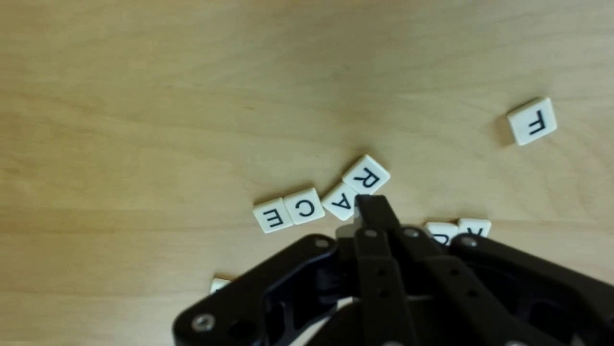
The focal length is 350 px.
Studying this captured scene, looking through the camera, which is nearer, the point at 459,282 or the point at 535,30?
the point at 459,282

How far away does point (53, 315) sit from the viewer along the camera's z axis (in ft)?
0.788

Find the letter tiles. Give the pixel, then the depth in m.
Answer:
(303, 207), 0.194 m

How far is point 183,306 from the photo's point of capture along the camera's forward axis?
23.8 cm

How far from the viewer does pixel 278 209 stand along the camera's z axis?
19.4 cm

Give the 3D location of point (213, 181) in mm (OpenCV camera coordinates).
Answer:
(-51, 3, 189)

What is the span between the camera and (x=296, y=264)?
0.108m

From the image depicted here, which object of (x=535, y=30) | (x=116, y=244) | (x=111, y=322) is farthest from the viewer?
(x=111, y=322)

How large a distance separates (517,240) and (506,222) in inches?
0.68

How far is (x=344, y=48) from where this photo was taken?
6.15 inches

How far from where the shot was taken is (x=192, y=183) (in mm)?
189

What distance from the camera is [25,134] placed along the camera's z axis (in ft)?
0.570

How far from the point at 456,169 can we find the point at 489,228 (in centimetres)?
4.9

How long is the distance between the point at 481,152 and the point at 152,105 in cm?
16.7

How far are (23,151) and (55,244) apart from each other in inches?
2.44

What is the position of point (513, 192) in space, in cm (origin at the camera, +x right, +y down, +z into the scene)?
(11.5, 1.0, 19.7)

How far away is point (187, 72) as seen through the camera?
0.525 ft

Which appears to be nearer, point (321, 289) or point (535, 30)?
point (321, 289)
